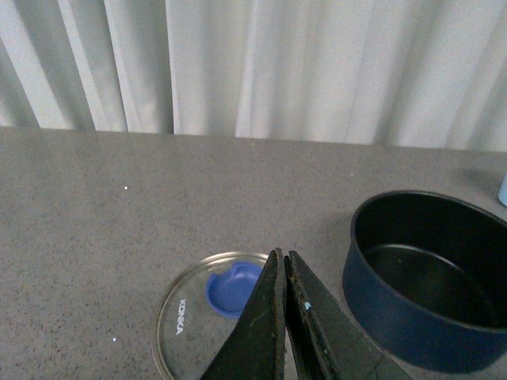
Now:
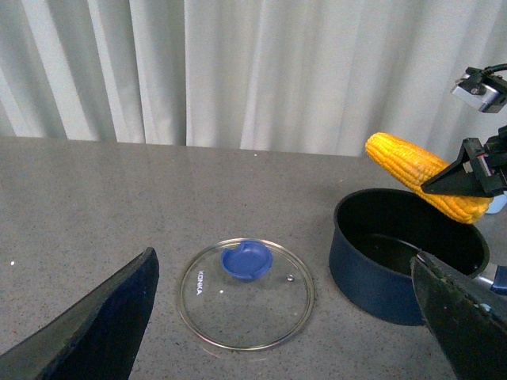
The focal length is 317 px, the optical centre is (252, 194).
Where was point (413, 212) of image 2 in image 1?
[446, 220]
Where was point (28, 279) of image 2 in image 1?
out of view
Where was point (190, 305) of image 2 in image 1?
[169, 346]
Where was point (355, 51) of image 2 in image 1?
[370, 20]
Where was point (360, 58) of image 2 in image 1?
[376, 28]
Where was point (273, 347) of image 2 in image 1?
out of view
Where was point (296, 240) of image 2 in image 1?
[302, 252]
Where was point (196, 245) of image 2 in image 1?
[179, 260]
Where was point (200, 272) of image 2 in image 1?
[182, 302]
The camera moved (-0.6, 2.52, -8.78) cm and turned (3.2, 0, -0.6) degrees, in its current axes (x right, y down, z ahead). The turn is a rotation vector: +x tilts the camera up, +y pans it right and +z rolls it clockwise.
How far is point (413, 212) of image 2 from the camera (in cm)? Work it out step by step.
Same point in image 1: (446, 220)
Lens distortion: small
With the camera's turn undone = (446, 220) rotated by (-3.2, 0, 0.6) degrees = (447, 240)
Parallax in x = 447 - 413 = 34 px
Pixels from centre = 447 - 252 = 195 px
Depth = (focal length · move right - pixels from centre · move ahead) / parallax = (317 · (-0.6) - 195 · (-8.78)) / 34 = (-190.2 - (-1712.1)) / 34 = 1521.9 / 34 = 44.8 cm
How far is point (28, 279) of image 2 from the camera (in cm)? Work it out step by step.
Same point in image 1: out of view, so can't triangulate
Estimated depth ≈ 40.1 cm
